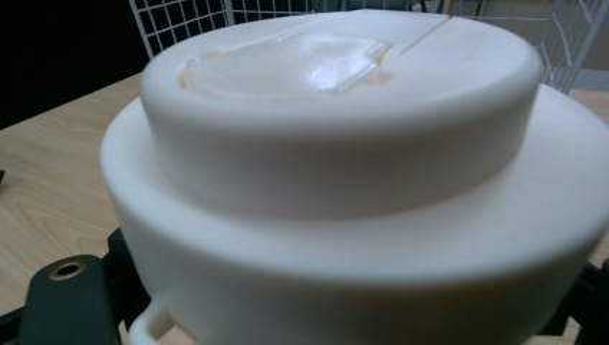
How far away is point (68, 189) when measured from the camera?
0.330 metres

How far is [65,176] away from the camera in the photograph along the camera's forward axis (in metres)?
0.350

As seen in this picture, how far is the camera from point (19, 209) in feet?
1.018

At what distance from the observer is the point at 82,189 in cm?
32.8

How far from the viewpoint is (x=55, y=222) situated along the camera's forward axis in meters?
0.290

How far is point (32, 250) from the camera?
0.265m

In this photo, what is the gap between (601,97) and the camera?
400 mm

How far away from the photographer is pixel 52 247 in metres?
0.267

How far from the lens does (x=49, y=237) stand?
0.276 metres
